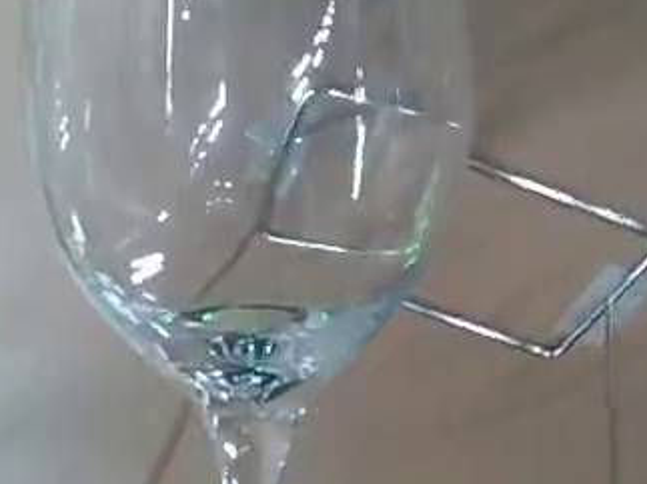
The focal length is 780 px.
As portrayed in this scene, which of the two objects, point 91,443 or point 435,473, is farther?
point 91,443

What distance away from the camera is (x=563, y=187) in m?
0.393

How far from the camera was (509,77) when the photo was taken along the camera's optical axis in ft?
1.172

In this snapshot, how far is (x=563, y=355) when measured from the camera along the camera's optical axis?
0.479 metres

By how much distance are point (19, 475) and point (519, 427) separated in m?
0.518

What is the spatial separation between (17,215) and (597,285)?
0.357 m

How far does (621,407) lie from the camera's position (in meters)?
0.503

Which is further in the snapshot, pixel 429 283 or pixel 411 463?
pixel 411 463

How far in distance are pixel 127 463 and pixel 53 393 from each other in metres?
0.111

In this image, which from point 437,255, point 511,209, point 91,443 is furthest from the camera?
point 91,443

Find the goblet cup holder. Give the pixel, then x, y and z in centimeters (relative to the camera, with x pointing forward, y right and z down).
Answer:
(543, 271), at (43.5, 12.3, 1.7)

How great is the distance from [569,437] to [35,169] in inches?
15.56

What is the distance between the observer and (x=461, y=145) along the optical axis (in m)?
0.384

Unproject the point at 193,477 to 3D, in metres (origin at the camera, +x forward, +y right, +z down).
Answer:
(0.700, -0.120, 0.217)

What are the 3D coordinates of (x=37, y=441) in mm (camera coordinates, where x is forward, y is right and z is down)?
(710, -269, 187)

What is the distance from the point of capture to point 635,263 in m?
0.417

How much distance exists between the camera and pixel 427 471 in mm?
606

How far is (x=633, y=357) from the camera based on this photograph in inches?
18.39
